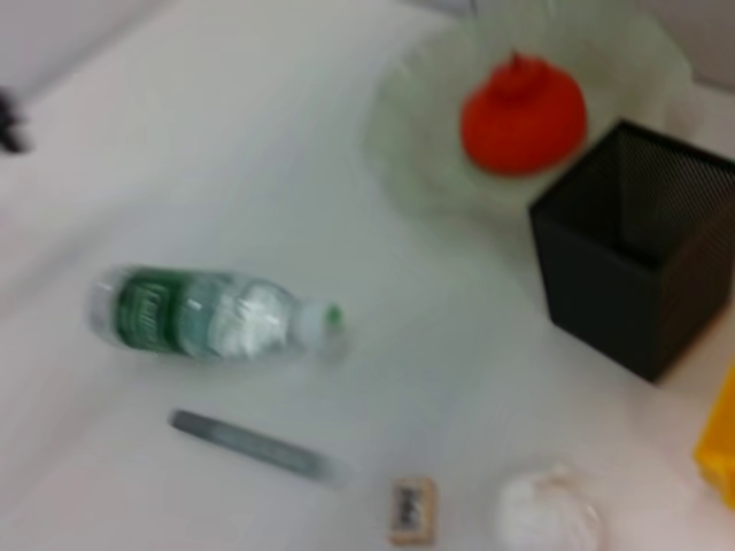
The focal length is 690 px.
To fit around the bottle at pixel x=208, y=317, the fingers should spread 6 cm.
A ruler laid along the bottle at pixel x=208, y=317 would read about 17 cm.
By my estimate, the bottle at pixel x=208, y=317 is 43 cm from the camera.
